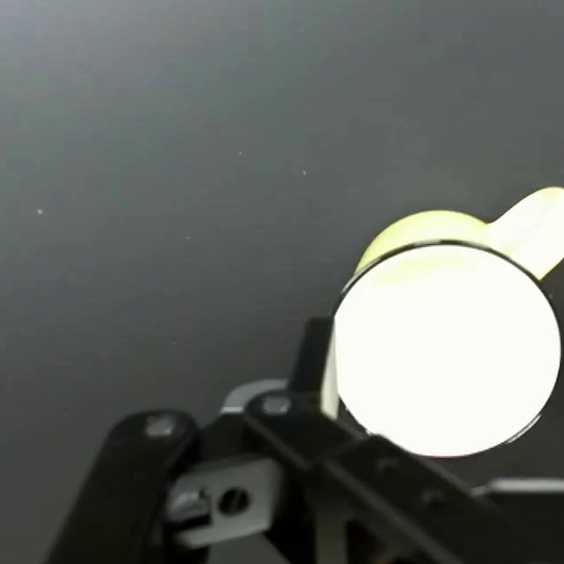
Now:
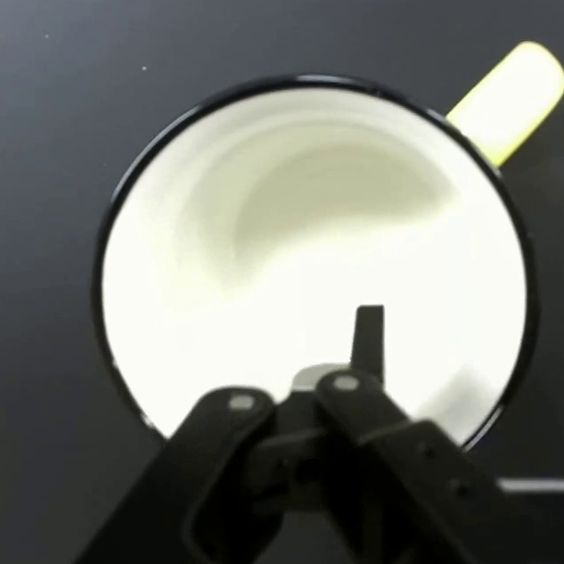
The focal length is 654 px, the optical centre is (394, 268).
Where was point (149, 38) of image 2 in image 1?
[309, 154]
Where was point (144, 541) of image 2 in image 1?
on the gripper
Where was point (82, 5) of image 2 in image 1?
[266, 134]
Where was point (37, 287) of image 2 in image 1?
[236, 311]
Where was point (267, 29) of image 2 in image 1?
[387, 148]
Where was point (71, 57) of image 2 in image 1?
[259, 167]
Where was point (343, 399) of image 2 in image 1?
on the gripper
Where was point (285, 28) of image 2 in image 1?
[399, 147]
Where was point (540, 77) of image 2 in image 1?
out of view
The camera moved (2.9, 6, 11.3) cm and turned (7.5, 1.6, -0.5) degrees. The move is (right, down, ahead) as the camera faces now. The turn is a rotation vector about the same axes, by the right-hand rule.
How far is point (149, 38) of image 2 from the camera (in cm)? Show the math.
Match in image 1: (309, 154)
Lens distortion: small
With the camera's turn undone = (309, 154) rotated by (-7.5, -1.6, 0.5) degrees = (292, 240)
Disparity in y = 240 - 38 = 202 px
Pixels from centre = 240 - 268 = -28 px
Depth = (focal length × move down - pixels from centre × move ahead) / disparity = (654 × 6 - (-28) × 11.3) / 202 = (3924 - (-316.4)) / 202 = 4240.4 / 202 = 21.0 cm
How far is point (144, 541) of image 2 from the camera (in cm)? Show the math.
Match in image 1: it moves with the camera, so can't triangulate
Estimated depth ≈ 8.3 cm
